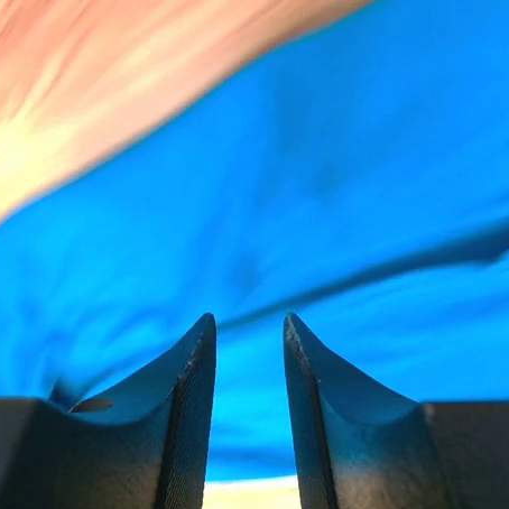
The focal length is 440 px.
The blue cloth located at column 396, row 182 lies to the gripper's right.
